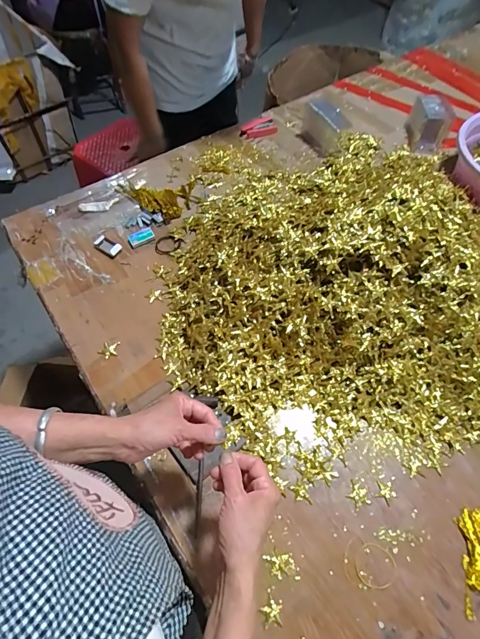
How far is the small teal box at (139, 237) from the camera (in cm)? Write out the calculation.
Opposite edges: (128, 243), (153, 232)
True size across the view ≈ 5.9 cm
Size in the image = √((153 - 128)² + (243 - 232)²) = 27 px
Focal length ≈ 370 px
Depth = focal length × true size / size in the image = 370 × 5.9 / 27 = 80.9 cm
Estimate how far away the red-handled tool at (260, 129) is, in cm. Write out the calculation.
Opposite edges: (239, 136), (277, 127)
True size across the view ≈ 10.3 cm
Size in the image = √((277 - 239)² + (136 - 127)²) = 39 px
Depth = focal length × true size / size in the image = 370 × 10.3 / 39 = 97.7 cm
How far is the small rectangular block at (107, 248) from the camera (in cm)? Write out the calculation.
Opposite edges: (96, 239), (119, 253)
True size across the view ≈ 5.8 cm
Size in the image = √((119 - 96)² + (253 - 239)²) = 27 px
Depth = focal length × true size / size in the image = 370 × 5.8 / 27 = 79.5 cm
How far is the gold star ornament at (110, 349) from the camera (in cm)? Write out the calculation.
Opposite edges: (97, 353), (120, 343)
True size across the view ≈ 4.6 cm
Size in the image = √((120 - 97)² + (353 - 343)²) = 25 px
Depth = focal length × true size / size in the image = 370 × 4.6 / 25 = 68.1 cm
